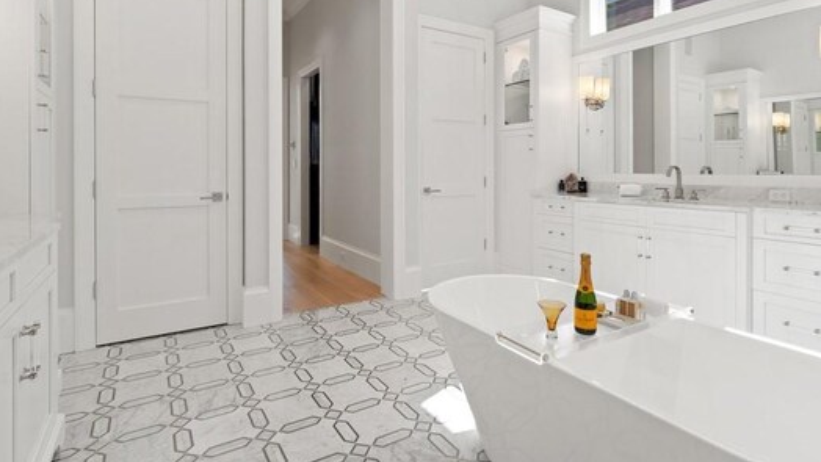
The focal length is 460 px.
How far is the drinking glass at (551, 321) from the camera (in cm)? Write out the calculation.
Opposite edges: (551, 299), (551, 339)
Actual size ≈ 13.1 cm
Apparent size = 339 − 299 = 40 px
Distance from the camera = focal length × actual size / apparent size = 460 × 13.1 / 40 = 150.7 cm
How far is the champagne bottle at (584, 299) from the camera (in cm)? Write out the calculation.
Opposite edges: (585, 253), (585, 335)
Actual size ≈ 27.8 cm
Apparent size = 335 − 253 = 82 px
Distance from the camera = focal length × actual size / apparent size = 460 × 27.8 / 82 = 156.0 cm
